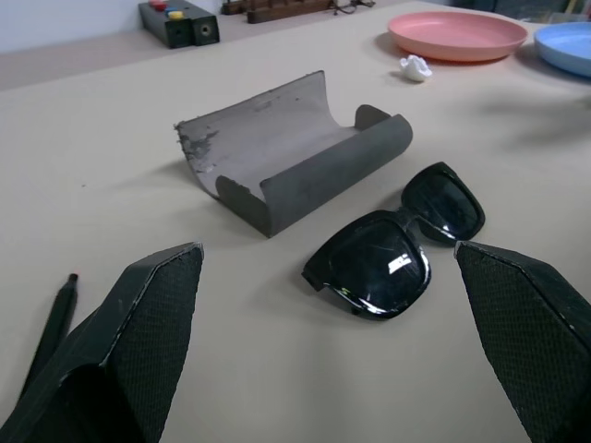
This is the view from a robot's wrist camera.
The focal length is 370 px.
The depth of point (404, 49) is 520 millimetres.
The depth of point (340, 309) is 180 millimetres.
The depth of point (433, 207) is 215 millimetres.
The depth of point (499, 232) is 222 millimetres.
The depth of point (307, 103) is 320 millimetres.
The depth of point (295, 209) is 223 millimetres.
